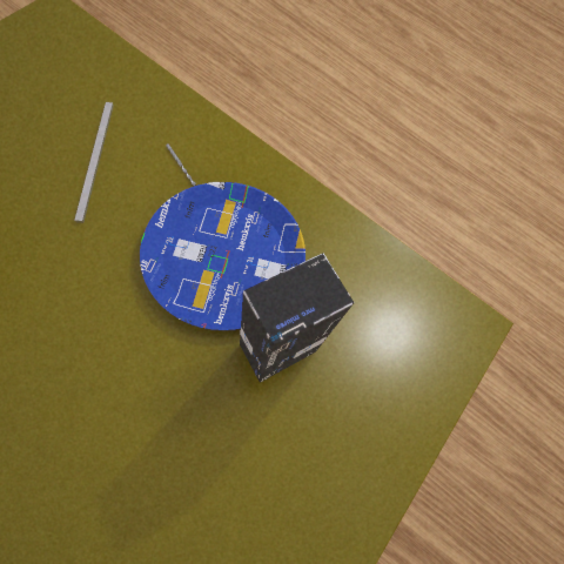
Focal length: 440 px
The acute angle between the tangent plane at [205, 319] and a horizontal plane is 33 degrees.
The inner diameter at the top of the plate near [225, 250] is 18.1 cm.
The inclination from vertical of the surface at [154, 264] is 57 degrees.
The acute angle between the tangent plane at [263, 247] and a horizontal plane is 0 degrees.
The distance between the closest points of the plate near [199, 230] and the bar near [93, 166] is 7.5 cm.
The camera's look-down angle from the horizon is 67 degrees.
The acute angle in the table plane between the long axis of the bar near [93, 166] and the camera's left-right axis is 87 degrees.
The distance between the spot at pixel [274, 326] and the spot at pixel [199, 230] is 24.3 cm.
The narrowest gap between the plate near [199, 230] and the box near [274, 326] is 0.8 cm.
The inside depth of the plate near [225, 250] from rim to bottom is 1.4 cm.
